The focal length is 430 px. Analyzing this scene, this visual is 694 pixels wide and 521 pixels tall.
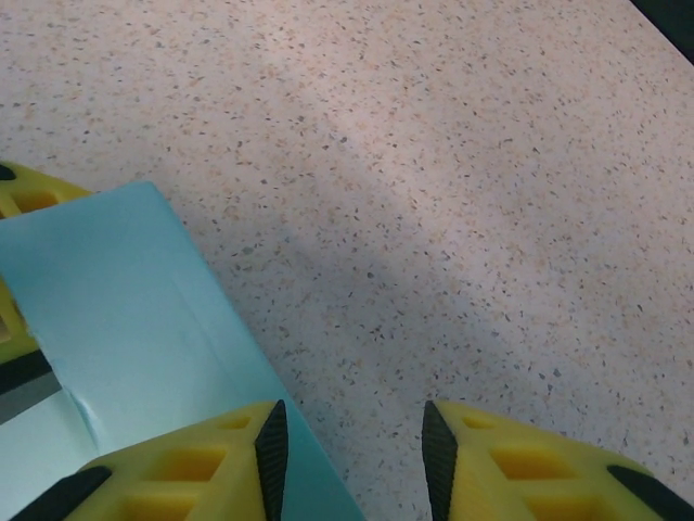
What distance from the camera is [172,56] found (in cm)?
23.7

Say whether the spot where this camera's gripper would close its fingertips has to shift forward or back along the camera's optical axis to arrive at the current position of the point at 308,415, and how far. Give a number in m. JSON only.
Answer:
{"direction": "forward", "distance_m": 0.100}

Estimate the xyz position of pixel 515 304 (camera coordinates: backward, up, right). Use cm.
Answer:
(-22.8, -2.1, 9.0)

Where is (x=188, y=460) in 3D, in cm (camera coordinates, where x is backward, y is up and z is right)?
(-7.1, -3.3, -2.7)

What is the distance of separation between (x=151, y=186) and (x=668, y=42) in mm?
384

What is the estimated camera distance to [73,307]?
93mm

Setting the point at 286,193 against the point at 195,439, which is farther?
the point at 286,193

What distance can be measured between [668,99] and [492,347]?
9.20 inches

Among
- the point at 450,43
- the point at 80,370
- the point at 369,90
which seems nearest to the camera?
the point at 80,370

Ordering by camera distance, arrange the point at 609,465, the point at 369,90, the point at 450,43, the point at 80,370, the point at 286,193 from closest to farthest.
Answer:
the point at 609,465, the point at 80,370, the point at 286,193, the point at 369,90, the point at 450,43

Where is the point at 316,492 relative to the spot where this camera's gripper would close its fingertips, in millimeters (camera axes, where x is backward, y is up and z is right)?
(-7, -19, -9)

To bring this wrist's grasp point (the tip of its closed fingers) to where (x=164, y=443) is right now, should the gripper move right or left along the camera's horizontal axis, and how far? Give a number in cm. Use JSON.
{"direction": "left", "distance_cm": 3.2}

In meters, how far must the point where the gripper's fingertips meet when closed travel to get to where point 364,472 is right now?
0.11

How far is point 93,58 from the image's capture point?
0.23 meters

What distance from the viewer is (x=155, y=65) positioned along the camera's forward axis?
0.23 m

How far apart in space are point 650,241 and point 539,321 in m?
0.10

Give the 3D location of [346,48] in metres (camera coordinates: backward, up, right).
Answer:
(-0.260, 0.133, -0.001)

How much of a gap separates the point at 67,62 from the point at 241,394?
0.23 m

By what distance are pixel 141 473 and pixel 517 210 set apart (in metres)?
0.23

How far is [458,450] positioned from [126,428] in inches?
2.74

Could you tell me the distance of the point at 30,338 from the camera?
3.69 inches

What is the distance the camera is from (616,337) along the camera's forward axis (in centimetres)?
23.3

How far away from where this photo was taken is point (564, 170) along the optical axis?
0.26 m

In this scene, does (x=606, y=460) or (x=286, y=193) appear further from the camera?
(x=286, y=193)

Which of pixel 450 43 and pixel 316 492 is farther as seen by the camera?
pixel 450 43

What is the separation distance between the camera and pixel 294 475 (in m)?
0.10

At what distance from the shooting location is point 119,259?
3.92 inches
